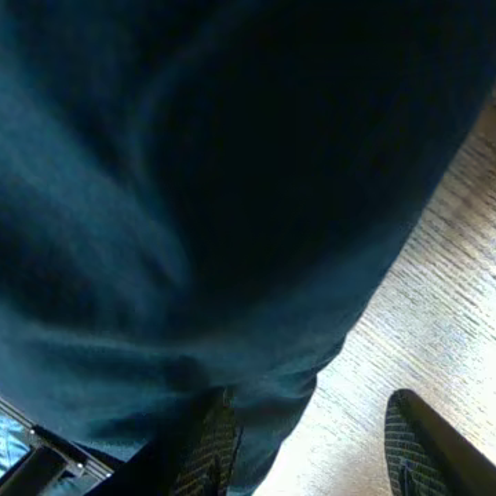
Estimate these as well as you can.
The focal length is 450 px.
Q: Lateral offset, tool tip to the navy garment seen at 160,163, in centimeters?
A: left: 3.0
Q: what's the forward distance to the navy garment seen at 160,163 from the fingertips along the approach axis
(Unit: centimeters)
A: 1.8
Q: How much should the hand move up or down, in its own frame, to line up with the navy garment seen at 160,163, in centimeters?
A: up: 4.9
